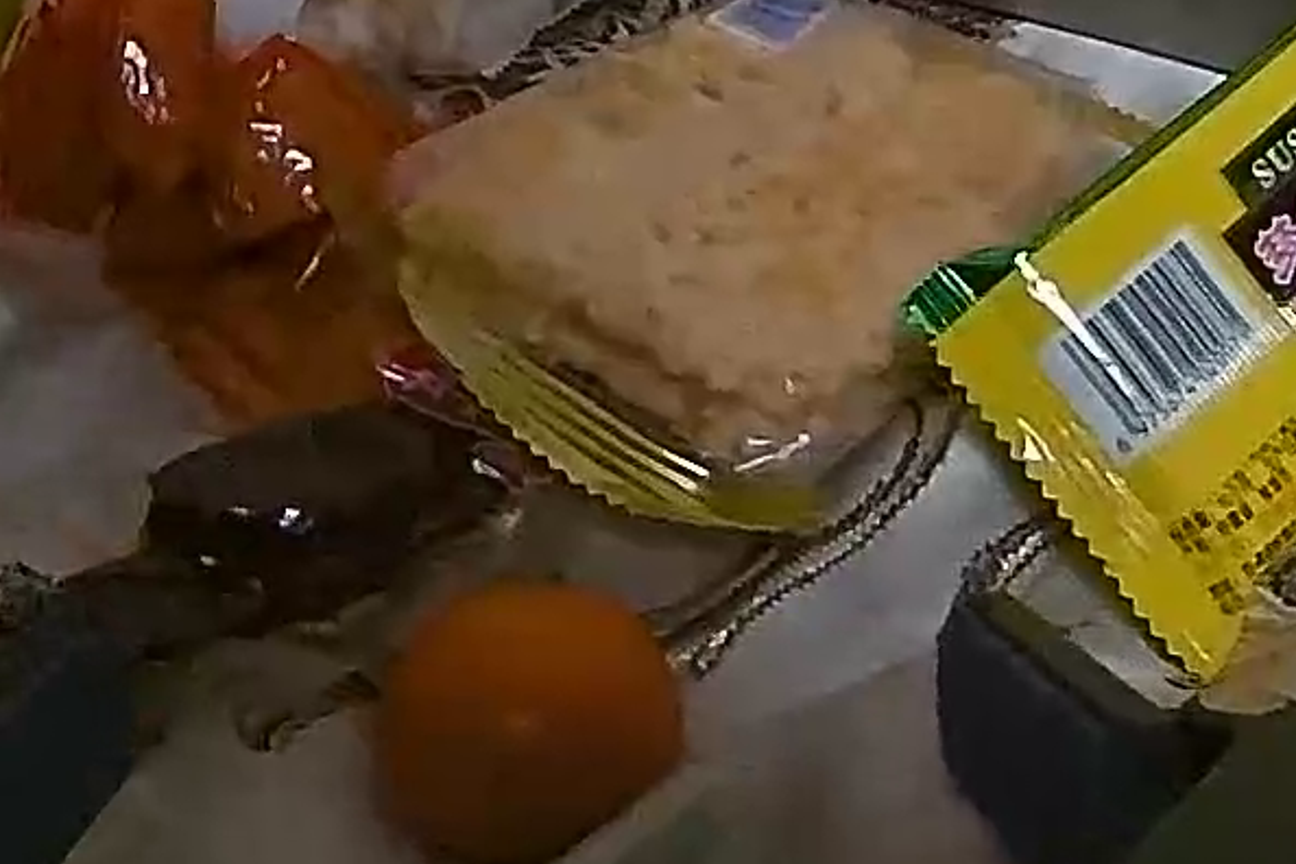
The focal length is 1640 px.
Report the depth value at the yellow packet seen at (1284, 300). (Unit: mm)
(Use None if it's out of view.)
The yellow packet seen at (1284, 300) sits about 184mm away.
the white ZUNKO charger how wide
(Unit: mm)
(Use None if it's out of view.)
None
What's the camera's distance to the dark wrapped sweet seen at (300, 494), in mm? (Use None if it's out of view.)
Close to 192mm.
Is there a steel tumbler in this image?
no
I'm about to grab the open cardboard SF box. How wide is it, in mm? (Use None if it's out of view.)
None
